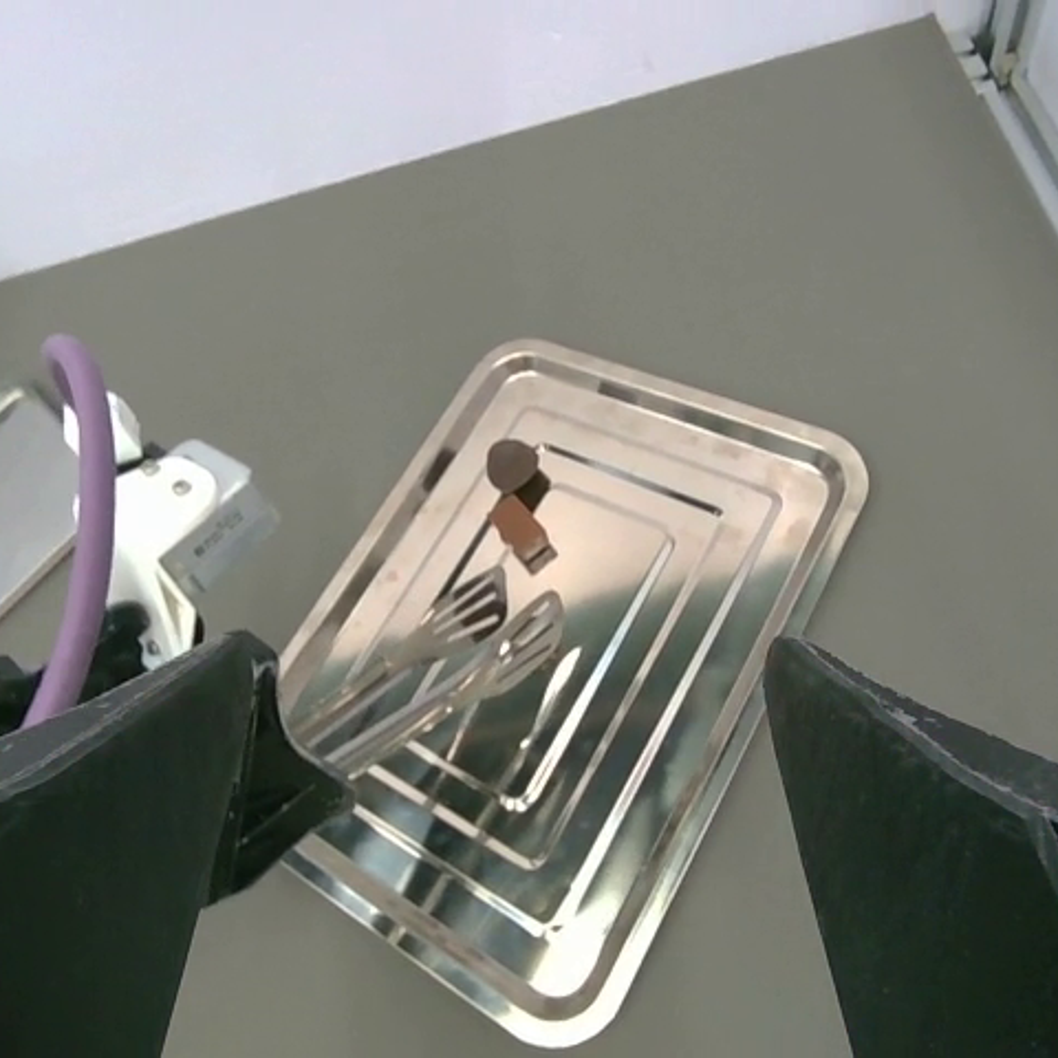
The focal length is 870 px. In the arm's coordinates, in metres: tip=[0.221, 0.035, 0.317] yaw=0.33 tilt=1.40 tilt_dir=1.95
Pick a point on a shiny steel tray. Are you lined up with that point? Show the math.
Shiny steel tray: pixel (514, 849)
Where the gripper would land if lowered vertically: (676, 888)
Offset right in the image ≈ -0.080 m
Offset up in the image ≈ 0.021 m
Image right, in the arm's axes = (cos(yaw), sin(yaw)) = (cos(0.33), sin(0.33)) = (0.946, 0.324)
Image up, in the arm's axes = (-sin(yaw), cos(yaw)) = (-0.324, 0.946)
Move = offset right × image right + offset up × image up = -0.080 × (0.946, 0.324) + 0.021 × (-0.324, 0.946) = (-0.082, -0.006) m
New position = tip + move = (0.221, 0.035) + (-0.082, -0.006) = (0.139, 0.029) m
Distance to move = √((-0.082)² + (-0.006)²) = 0.082 m
Lined up (within 0.02 m)? 0.082 ≥ 0.02, so no
